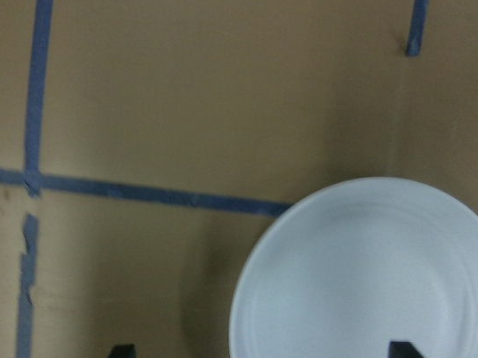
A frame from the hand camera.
Before grasping the plate at (375, 261), what lateral and vertical alignment move is needed in m? Digits only. Use signs: + is left and up. -> -0.093, 0.003
find the forward offset of the plate at (375, 261) from the fingertips along the gripper's pointing direction
Give it in m. Digits only. -> 0.132
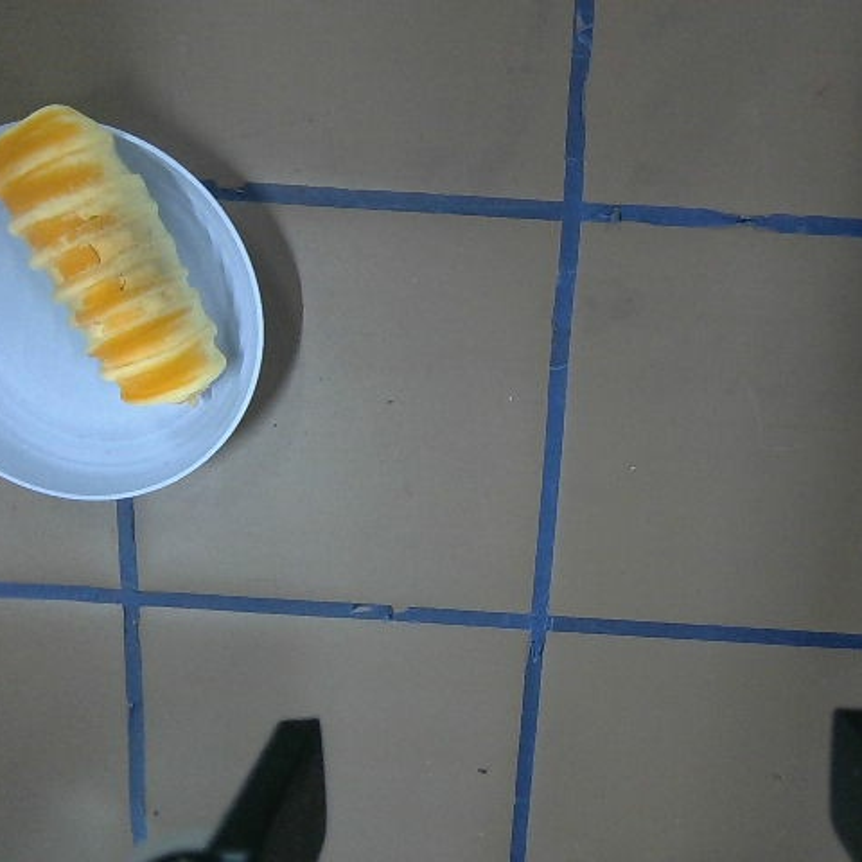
Before grasping the plate at (22, 395), what lateral and vertical alignment move is needed in m? Digits only. Use signs: + is left and up. -> 0.288, 0.049
find the forward offset of the plate at (22, 395) from the fingertips along the gripper's pointing direction
Give it in m. Digits only. -> 0.314
